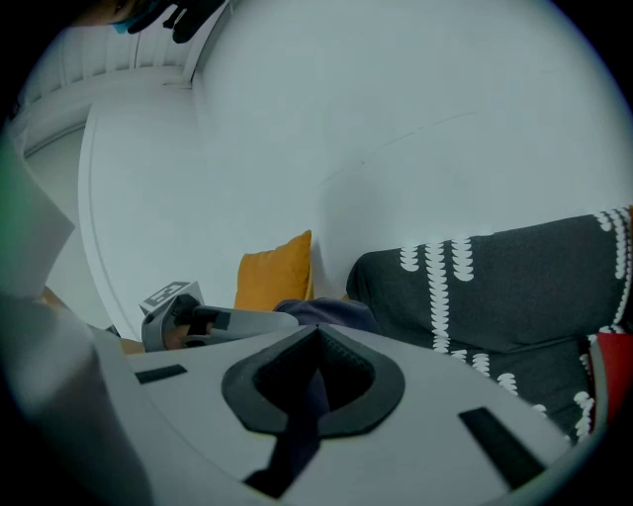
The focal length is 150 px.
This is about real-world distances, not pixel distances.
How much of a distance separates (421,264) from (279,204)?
581 mm

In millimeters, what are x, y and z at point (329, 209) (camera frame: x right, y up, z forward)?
(39, 153, 511)

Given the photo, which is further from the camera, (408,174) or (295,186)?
(295,186)

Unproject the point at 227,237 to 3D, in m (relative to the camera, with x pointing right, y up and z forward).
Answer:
(-0.647, 0.106, 0.967)

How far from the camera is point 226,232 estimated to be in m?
0.966

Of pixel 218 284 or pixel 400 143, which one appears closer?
pixel 400 143

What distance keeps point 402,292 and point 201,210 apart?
1.210 metres

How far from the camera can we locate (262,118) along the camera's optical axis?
1.672 ft

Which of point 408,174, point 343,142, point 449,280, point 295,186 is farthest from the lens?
point 295,186

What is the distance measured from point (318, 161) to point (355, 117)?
7.24 inches

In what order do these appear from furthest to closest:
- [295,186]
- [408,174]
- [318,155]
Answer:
[295,186], [318,155], [408,174]

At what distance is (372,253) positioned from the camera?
0.466m

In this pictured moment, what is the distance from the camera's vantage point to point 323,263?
622 mm

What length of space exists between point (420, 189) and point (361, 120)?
0.853 feet

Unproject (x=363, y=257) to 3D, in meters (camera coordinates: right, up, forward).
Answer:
(0.148, -0.016, 0.480)

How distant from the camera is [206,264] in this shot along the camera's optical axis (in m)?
0.852

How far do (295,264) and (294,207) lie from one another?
24.5 centimetres

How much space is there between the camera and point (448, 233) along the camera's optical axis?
321 millimetres

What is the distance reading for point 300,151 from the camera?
19.08 inches

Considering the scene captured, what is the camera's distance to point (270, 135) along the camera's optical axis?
1.720 ft

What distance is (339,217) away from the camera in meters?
0.504

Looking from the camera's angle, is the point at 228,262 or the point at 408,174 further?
the point at 228,262

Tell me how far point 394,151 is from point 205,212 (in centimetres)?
112.4
